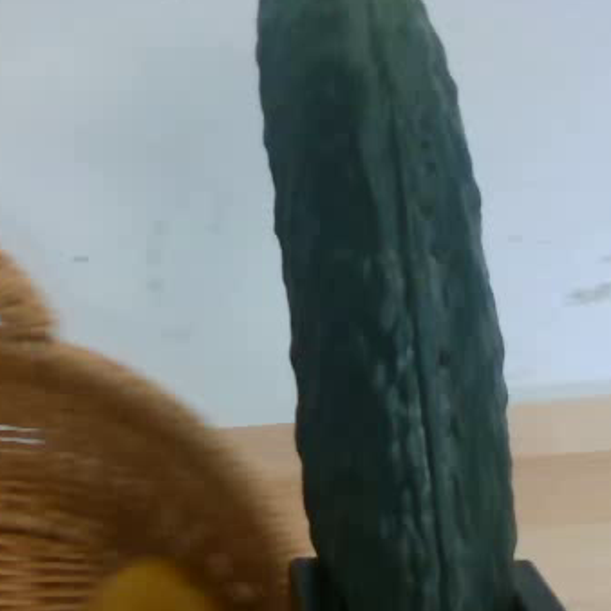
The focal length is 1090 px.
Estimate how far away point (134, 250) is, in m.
0.42
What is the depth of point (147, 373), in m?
0.41
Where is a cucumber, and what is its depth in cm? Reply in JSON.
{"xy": [396, 351], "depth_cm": 14.3}
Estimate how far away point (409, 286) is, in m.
0.14
